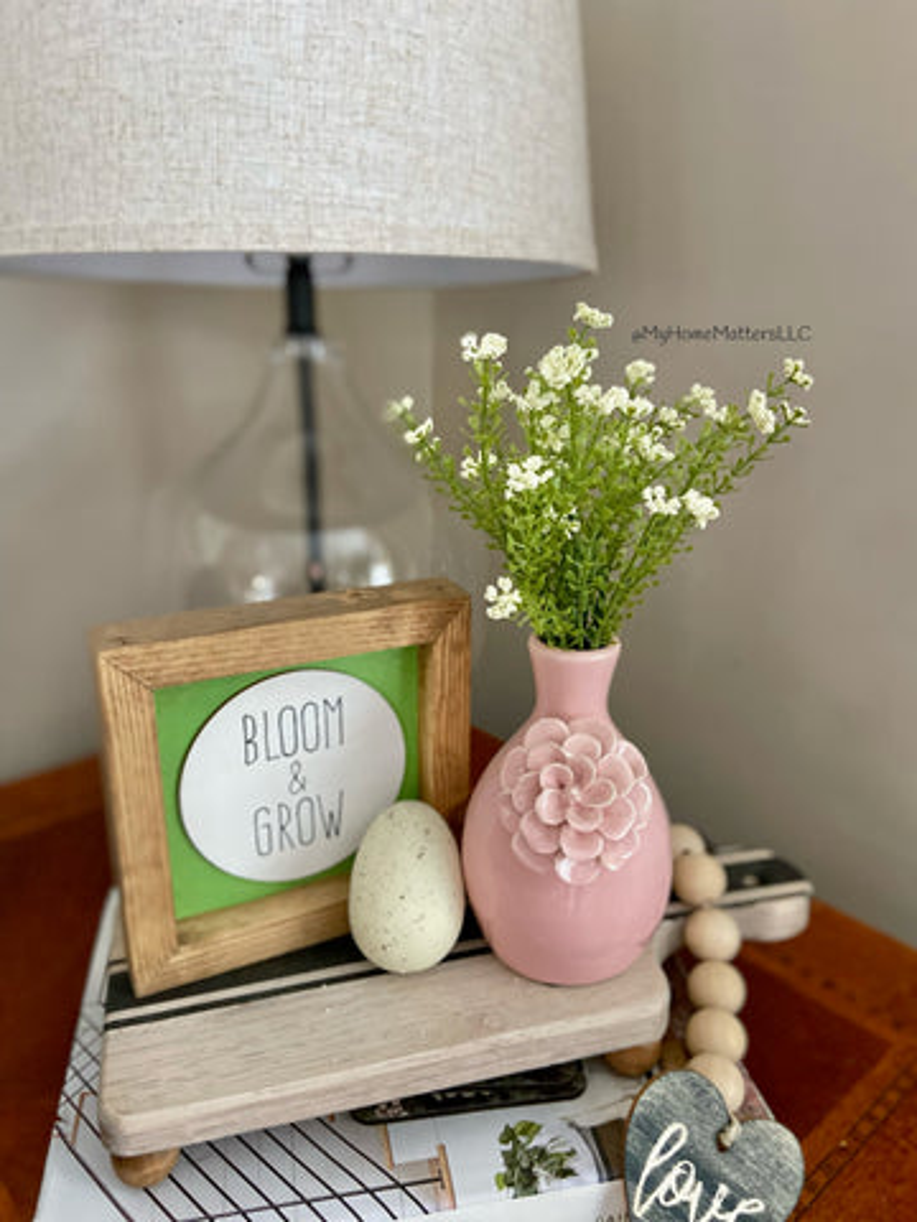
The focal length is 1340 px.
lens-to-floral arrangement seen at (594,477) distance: 539 millimeters
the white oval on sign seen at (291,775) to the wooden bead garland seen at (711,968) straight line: 220 millimeters
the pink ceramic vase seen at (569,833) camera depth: 541 millimeters
